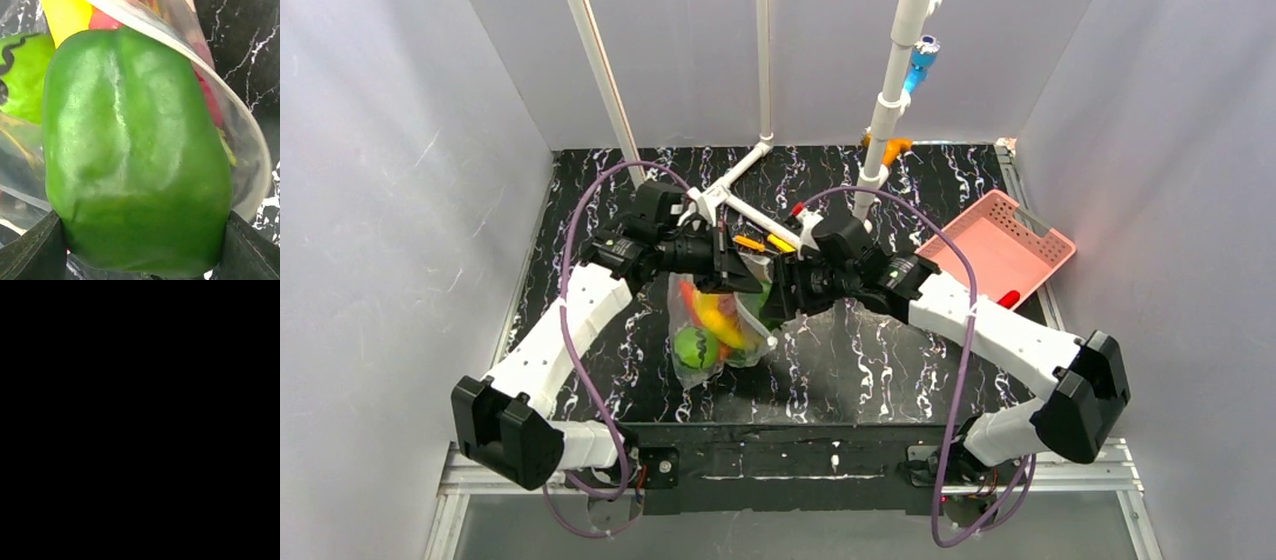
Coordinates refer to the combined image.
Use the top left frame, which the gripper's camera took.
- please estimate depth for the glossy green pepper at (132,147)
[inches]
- 4.9 inches.
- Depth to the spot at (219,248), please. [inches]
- 5.2 inches.
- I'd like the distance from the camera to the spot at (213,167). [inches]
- 5.0 inches.
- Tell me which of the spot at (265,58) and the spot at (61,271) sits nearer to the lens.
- The spot at (61,271).
